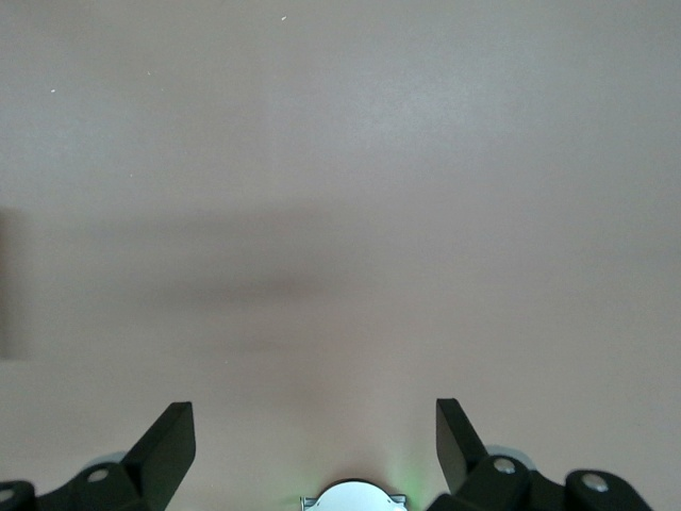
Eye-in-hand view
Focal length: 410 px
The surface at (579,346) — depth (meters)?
0.643m
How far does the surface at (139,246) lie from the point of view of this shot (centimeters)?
61.8cm
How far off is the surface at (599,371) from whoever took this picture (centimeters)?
65.2cm
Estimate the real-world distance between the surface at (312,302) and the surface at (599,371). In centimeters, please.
47.1cm
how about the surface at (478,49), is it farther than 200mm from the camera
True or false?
True
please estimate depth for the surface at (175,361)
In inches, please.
26.0in
